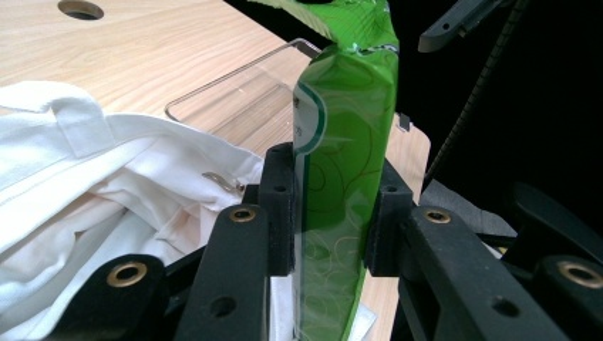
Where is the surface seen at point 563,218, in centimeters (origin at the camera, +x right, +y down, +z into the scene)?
(37.0, 6.7, 43.1)

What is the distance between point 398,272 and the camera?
88mm

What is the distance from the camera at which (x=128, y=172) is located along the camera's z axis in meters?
0.222

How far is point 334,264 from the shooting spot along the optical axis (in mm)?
96

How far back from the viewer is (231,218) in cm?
7.6

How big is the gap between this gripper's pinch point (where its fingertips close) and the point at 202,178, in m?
0.138

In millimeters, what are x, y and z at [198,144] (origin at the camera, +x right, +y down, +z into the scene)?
(-72, -18, 215)

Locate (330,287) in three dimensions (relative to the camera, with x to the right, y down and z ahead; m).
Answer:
(0.010, 0.038, 0.100)

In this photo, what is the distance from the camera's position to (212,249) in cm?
6.5

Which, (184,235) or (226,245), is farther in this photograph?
(184,235)

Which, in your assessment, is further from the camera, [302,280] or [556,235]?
[556,235]

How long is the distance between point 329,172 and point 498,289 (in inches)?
1.71

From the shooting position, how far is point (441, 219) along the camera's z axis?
0.077 meters

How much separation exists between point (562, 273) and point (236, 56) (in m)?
0.487

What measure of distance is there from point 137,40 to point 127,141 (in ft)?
0.888

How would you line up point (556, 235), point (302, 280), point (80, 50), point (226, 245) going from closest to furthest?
point (226, 245) → point (302, 280) → point (80, 50) → point (556, 235)

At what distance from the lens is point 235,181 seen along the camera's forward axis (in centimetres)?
22.8

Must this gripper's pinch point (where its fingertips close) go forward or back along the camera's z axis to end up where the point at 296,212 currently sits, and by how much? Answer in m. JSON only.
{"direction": "back", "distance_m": 0.023}

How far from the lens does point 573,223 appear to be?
0.431 metres

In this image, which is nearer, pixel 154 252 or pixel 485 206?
pixel 154 252

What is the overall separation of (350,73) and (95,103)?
0.170m

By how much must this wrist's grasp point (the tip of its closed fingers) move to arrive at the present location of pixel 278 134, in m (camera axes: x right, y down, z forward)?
(-0.040, -0.049, 0.289)

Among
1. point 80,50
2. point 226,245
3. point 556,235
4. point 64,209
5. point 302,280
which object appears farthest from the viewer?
point 556,235

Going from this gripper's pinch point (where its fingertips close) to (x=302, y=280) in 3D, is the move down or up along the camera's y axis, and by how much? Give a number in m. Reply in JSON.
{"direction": "down", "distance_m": 0.034}

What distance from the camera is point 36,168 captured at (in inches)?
7.07

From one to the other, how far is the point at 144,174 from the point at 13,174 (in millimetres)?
68

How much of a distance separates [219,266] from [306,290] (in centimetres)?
5.1
